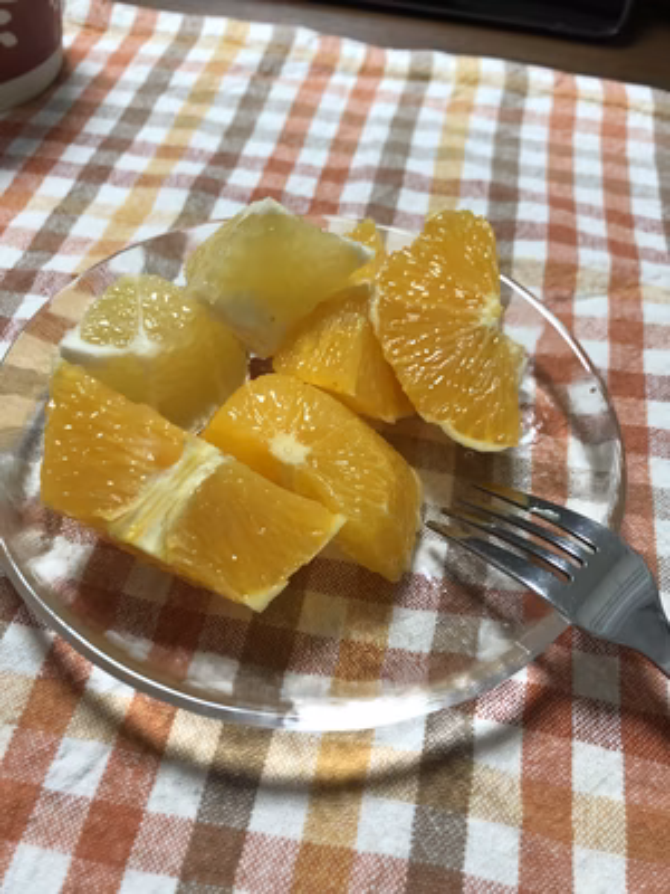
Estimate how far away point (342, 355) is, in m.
0.183
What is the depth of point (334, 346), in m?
0.183
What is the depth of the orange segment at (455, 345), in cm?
20.0
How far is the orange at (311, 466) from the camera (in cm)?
17.3
